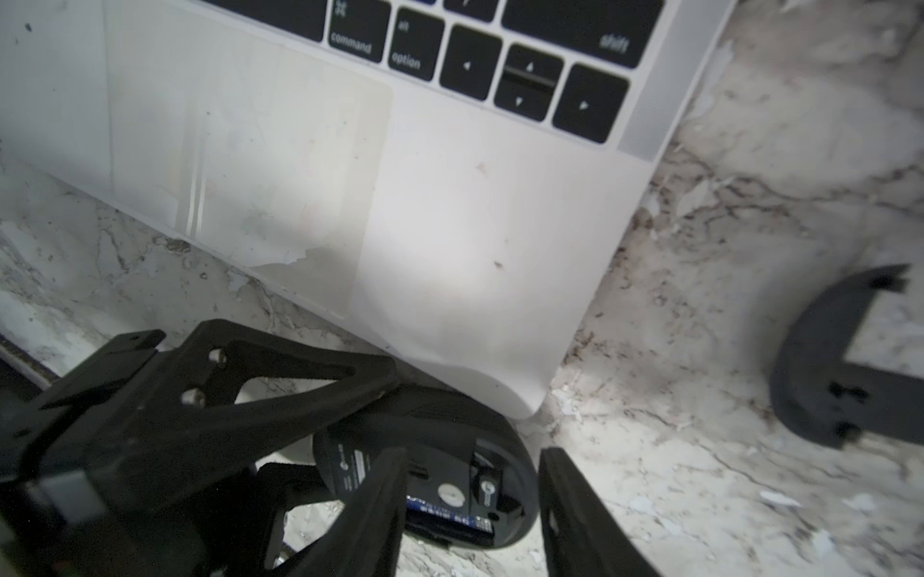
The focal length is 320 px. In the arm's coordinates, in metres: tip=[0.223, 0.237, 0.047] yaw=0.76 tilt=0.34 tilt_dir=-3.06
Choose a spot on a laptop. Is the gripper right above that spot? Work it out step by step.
Laptop: pixel (409, 157)
Going straight down, the gripper lands at: (494, 427)
Gap right in the image ≈ -0.035 m
Gap up in the image ≈ 0.085 m
Image right, in the arm's axes = (cos(yaw), sin(yaw)) = (cos(0.76), sin(0.76)) = (0.725, 0.689)
Image up, in the arm's axes = (-sin(yaw), cos(yaw)) = (-0.689, 0.725)
Move = gap right × image right + gap up × image up = -0.035 × (0.725, 0.689) + 0.085 × (-0.689, 0.725) = (-0.084, 0.038) m
Goal = tip + move = (0.223, 0.237) + (-0.084, 0.038) = (0.139, 0.275) m
Length of the move = √((-0.084)² + 0.038²) = 0.092 m
Lined up (within 0.02 m)? 0.092 ≥ 0.02, so no
